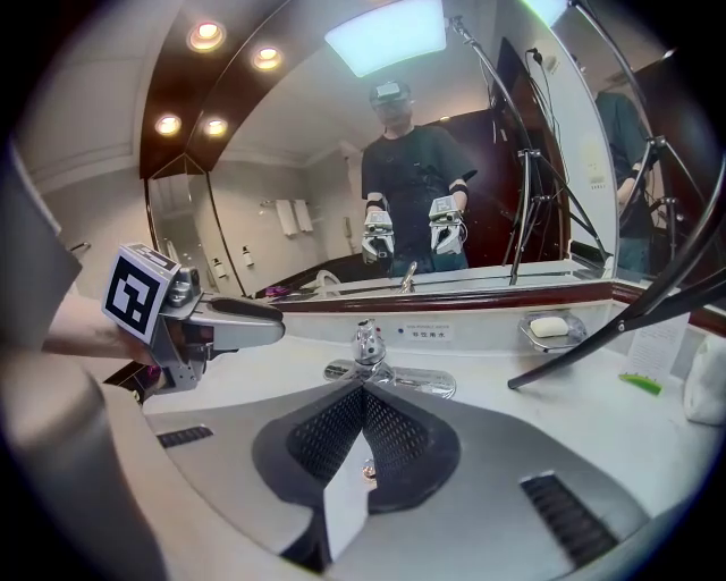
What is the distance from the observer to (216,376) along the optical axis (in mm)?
422

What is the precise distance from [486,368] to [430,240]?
0.672m

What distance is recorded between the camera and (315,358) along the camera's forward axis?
426 millimetres

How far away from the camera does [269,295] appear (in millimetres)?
1369

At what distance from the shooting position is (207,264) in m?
1.051

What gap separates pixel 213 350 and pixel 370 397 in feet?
0.552

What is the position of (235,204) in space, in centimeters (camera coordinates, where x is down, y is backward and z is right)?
(-76.0, -118.5, -111.7)

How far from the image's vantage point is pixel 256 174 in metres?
1.332

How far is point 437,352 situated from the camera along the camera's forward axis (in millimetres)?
327

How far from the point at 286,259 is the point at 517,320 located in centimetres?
178.3

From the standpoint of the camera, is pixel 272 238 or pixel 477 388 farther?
pixel 272 238

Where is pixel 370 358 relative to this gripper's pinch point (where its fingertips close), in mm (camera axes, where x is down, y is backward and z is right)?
(49, -150, 16)

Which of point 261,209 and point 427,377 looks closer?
point 427,377

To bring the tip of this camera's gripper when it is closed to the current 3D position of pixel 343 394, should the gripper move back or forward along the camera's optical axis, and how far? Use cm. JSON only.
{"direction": "back", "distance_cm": 2.0}

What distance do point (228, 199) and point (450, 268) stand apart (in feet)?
5.784

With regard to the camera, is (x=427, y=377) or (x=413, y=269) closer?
(x=427, y=377)

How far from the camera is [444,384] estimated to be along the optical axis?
0.253 metres

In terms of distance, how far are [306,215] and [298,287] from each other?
82.0cm

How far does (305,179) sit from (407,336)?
2232 mm

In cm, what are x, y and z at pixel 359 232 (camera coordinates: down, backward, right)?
(-68.7, -188.9, -6.0)

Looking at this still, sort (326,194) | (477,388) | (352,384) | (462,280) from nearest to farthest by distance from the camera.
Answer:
(352,384) → (477,388) → (462,280) → (326,194)

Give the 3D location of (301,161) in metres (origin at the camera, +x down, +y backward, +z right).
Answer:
(-1.583, -1.712, -0.763)

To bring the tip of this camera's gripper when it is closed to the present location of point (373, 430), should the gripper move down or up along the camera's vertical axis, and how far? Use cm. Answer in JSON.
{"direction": "down", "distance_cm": 3.0}

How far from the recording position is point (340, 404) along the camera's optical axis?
0.265 feet

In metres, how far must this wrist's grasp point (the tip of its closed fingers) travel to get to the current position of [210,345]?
0.149

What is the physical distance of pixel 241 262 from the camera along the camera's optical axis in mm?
1245

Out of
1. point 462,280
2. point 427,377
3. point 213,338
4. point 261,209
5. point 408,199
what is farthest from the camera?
point 261,209
